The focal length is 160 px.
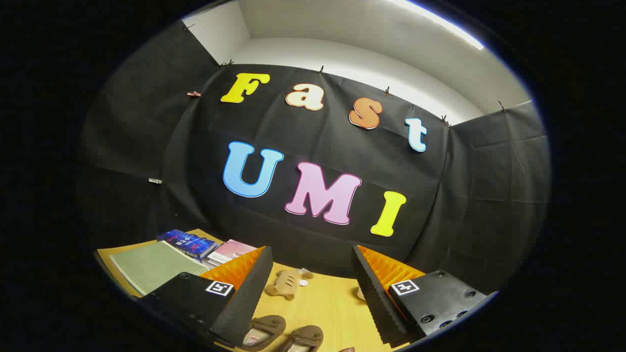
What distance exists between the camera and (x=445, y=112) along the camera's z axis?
1032 millimetres

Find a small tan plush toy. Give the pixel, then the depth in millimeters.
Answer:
(287,284), 486 millimeters

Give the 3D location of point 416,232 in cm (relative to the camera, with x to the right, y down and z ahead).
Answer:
(67.7, 42.0, 86.2)

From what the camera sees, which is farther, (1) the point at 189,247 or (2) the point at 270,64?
(2) the point at 270,64

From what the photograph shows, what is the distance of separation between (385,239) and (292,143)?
845mm

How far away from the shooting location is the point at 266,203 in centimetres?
84.9

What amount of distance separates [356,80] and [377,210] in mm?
1083

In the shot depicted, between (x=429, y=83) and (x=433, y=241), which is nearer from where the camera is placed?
(x=433, y=241)

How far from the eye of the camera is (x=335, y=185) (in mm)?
870

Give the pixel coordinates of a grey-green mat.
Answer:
(153, 265)

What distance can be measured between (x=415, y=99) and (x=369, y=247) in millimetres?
1335

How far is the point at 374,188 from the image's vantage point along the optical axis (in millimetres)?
883

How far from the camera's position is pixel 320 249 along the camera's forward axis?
81.9cm

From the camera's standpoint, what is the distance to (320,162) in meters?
0.89

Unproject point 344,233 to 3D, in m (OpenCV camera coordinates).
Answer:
(0.171, 0.362, 0.840)

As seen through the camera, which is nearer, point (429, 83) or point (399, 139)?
point (399, 139)

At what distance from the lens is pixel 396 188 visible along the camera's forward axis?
889mm

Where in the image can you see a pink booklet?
[231,251]

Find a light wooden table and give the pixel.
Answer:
(321, 305)

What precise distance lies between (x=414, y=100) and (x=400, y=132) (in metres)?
0.49

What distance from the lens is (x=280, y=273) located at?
57.6 cm
